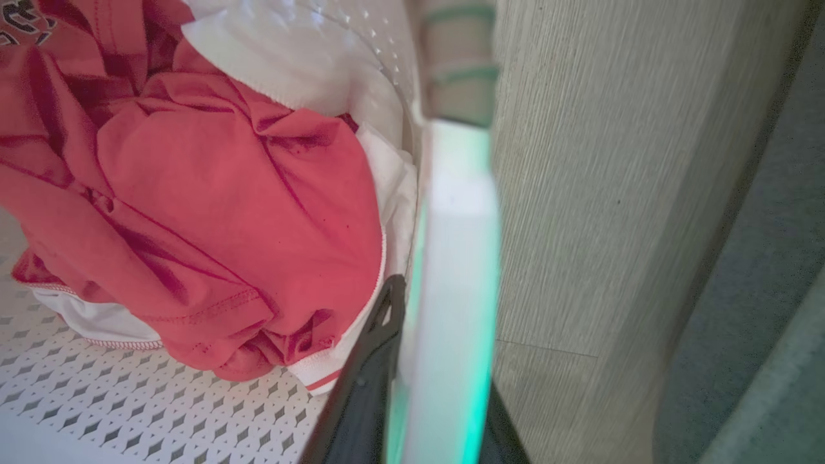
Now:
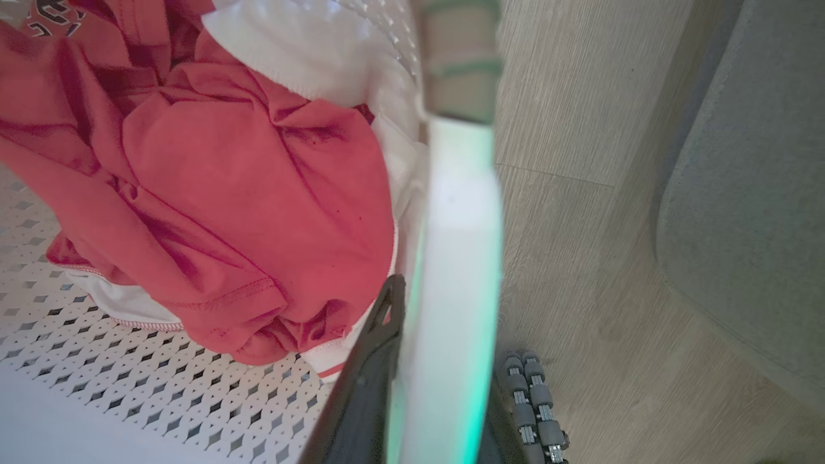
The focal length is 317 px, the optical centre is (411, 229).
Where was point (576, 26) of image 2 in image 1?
[537, 88]
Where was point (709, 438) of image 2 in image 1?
out of view
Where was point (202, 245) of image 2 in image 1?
moved
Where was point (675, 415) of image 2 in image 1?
out of view
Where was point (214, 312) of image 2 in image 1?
moved
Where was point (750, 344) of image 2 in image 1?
out of view
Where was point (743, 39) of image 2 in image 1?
out of view
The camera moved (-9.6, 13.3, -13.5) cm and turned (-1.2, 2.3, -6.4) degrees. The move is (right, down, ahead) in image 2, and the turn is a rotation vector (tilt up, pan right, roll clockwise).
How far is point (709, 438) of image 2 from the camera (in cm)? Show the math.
Same point in image 1: out of view, so can't triangulate
Estimated depth ≈ 43.1 cm
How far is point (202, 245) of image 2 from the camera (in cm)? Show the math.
Same point in image 1: it moved, so can't triangulate
Estimated depth ≈ 17.1 cm
